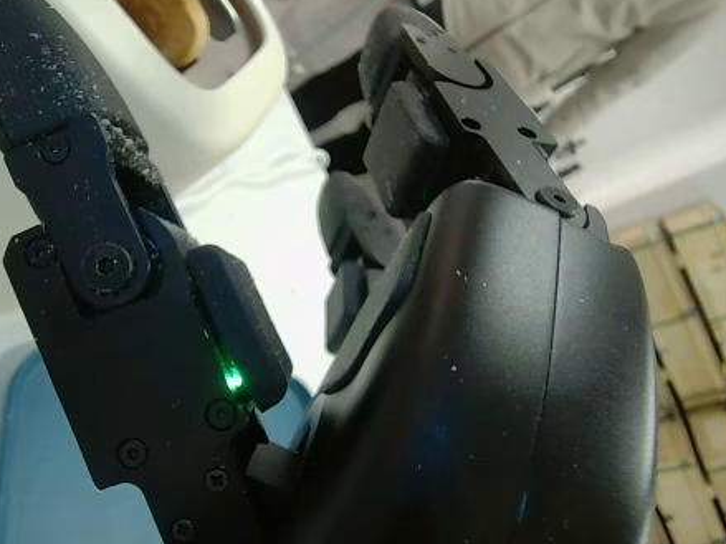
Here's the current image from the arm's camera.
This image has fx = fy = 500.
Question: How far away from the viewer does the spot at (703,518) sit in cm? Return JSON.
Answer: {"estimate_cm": 230.8}

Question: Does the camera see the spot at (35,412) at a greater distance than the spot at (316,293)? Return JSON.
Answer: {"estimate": false}

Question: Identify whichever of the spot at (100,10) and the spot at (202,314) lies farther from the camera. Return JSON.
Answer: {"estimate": "spot at (100,10)"}

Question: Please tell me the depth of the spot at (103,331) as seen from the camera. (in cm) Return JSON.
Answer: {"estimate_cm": 6.6}

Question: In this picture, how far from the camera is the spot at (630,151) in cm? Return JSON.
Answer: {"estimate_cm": 293.1}

